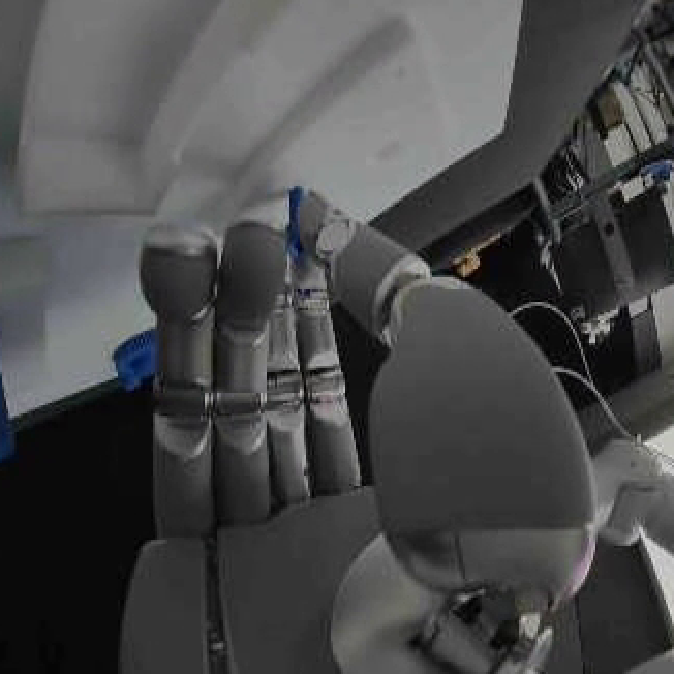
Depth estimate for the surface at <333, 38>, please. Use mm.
64 mm
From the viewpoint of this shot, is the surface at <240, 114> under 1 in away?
No
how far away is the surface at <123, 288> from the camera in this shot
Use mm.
123 mm
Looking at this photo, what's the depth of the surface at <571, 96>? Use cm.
14.9 cm
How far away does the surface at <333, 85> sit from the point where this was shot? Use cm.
8.2 cm
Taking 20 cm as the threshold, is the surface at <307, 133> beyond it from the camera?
No
